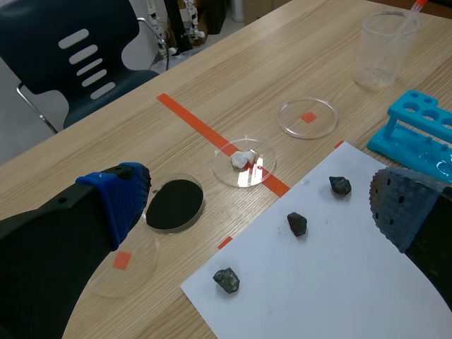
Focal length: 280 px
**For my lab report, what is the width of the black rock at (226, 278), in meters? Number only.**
0.027

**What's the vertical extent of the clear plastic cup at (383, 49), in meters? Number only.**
0.090

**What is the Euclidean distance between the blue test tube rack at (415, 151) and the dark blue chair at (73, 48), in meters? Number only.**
1.033

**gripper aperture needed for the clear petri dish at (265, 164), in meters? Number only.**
0.090

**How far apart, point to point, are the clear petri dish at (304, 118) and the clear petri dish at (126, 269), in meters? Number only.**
0.333

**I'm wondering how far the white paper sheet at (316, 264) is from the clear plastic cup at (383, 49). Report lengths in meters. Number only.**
0.332

